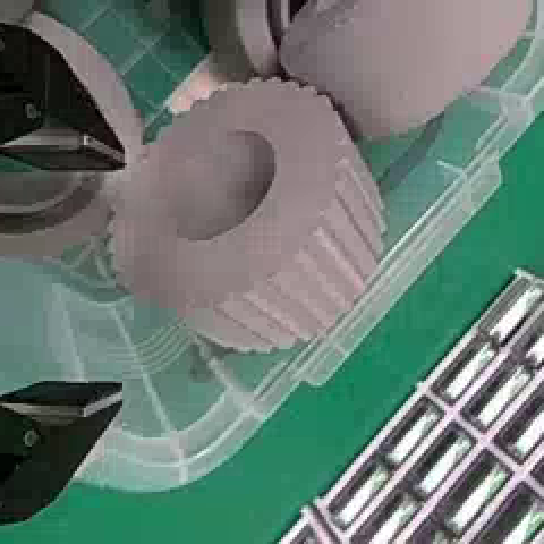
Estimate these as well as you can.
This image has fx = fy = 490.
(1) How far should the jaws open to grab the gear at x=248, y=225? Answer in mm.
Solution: 108 mm wide.
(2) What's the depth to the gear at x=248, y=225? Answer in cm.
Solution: The camera is 17.5 cm from the gear at x=248, y=225.
